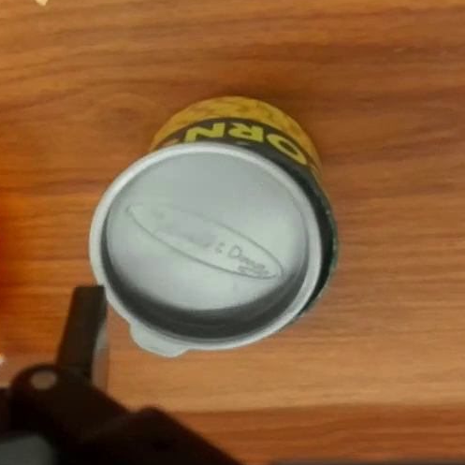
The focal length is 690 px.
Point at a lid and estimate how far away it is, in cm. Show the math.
Location: (204, 233)
Edge pixels: (92, 260), (319, 232)
Size in the image = sqrt((319 - 92)^2 + (260 - 232)^2) = 229 px
Real size ≈ 6.4 cm
Depth = focal length * real size / size in the image = 690 * 6.4 / 229 = 19.3 cm
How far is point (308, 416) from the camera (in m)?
0.288
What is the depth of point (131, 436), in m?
0.093
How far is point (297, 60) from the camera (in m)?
0.227
